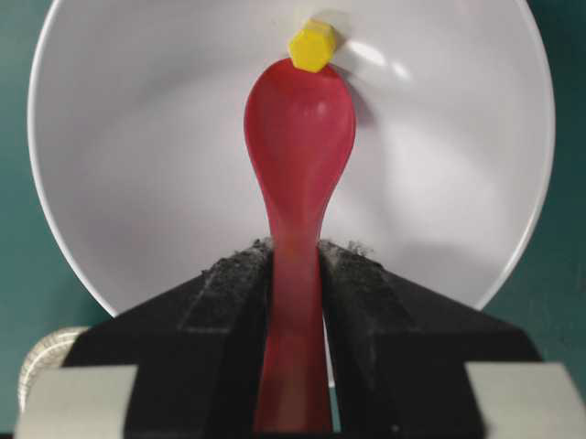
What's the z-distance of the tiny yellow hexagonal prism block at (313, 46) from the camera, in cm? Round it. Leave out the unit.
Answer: 20
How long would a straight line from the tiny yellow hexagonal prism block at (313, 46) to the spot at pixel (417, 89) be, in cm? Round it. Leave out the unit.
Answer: 4
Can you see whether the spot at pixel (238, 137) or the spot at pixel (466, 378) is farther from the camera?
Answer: spot at pixel (238, 137)
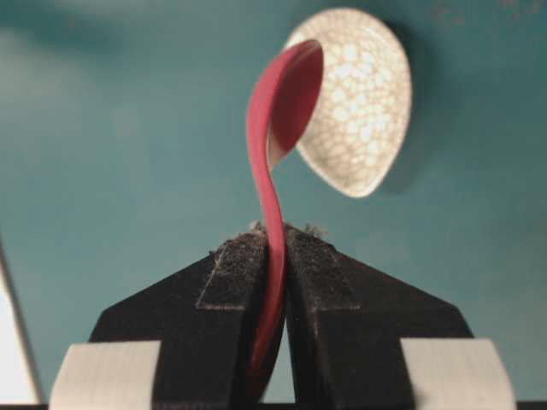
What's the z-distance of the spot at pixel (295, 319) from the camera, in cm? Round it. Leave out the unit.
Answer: 12
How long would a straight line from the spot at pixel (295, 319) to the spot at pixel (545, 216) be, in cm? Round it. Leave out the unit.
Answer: 21
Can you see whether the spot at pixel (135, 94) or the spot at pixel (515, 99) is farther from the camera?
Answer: spot at pixel (135, 94)
